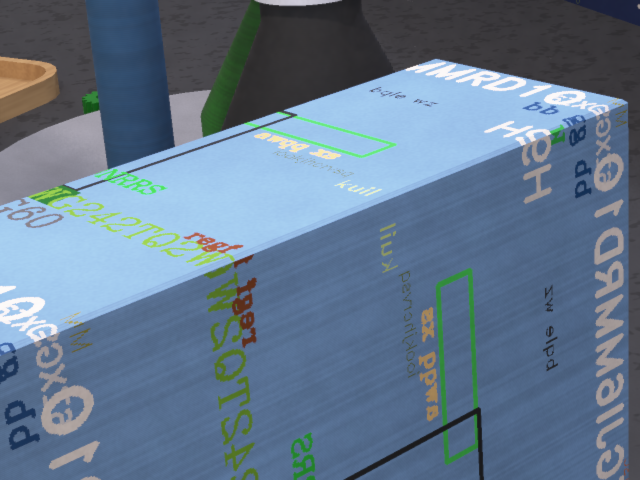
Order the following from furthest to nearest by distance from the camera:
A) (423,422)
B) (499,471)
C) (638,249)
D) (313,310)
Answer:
(638,249) > (499,471) > (423,422) > (313,310)

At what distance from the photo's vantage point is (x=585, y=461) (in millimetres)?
351

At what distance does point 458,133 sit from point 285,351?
0.065 m

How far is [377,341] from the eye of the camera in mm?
296

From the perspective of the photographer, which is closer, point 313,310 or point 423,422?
point 313,310

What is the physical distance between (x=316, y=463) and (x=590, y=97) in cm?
10.1

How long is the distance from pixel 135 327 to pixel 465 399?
0.088 meters

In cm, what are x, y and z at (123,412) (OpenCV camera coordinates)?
(-3.2, 2.8, 25.8)

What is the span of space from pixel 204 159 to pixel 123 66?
0.086 m

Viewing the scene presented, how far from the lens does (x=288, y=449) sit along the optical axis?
0.287 m

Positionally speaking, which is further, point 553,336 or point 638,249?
point 638,249

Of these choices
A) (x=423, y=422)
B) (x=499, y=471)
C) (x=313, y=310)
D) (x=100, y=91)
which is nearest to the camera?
(x=313, y=310)

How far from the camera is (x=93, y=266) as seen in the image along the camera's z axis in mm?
267

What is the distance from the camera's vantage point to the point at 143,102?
39.7 centimetres

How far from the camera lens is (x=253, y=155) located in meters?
0.314

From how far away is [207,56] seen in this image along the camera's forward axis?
101.3 cm

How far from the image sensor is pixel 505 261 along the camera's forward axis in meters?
0.315

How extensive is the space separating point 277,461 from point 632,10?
2.536 feet

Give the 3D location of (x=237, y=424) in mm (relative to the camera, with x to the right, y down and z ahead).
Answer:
(-15, 32, 276)

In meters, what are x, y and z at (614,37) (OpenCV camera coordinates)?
(0.184, -0.127, 0.983)

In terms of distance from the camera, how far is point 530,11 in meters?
1.057

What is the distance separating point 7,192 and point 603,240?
47.3 centimetres

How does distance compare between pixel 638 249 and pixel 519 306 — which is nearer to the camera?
pixel 519 306
